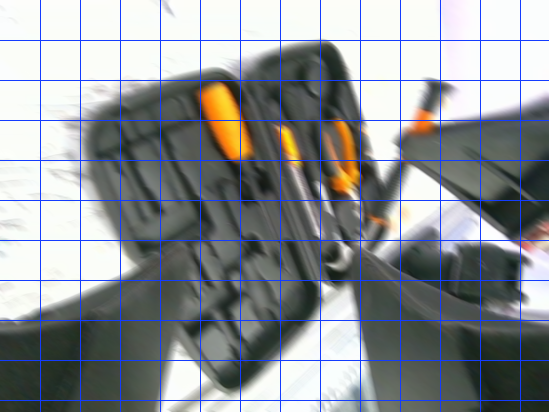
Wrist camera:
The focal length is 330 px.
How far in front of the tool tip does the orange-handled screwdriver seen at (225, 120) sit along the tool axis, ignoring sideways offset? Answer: In the gripper's forward direction, the gap from the tips to the orange-handled screwdriver seen at (225, 120) measures 15.0 cm.
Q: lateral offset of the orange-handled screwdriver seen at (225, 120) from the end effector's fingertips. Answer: The lateral offset of the orange-handled screwdriver seen at (225, 120) from the gripper fingertips is 3.8 cm to the left.
